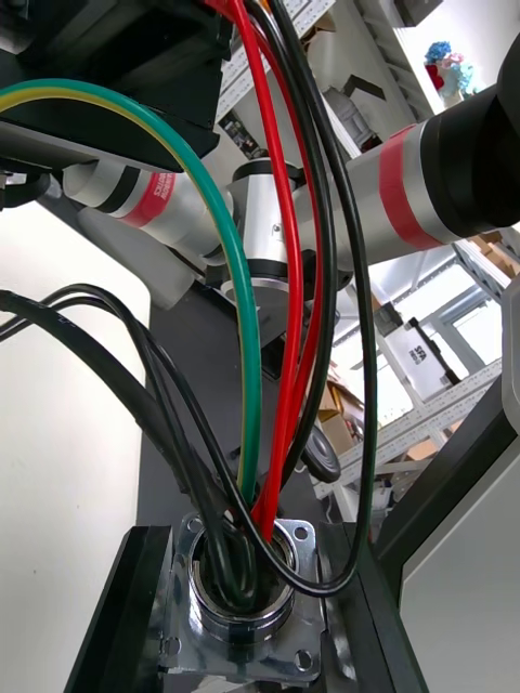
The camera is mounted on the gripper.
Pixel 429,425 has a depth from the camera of 83 inches.
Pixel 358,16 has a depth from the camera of 95 inches.
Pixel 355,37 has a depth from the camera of 97 inches.
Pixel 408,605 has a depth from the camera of 6 inches.
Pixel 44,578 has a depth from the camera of 16 inches.
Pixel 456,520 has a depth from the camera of 6 inches.
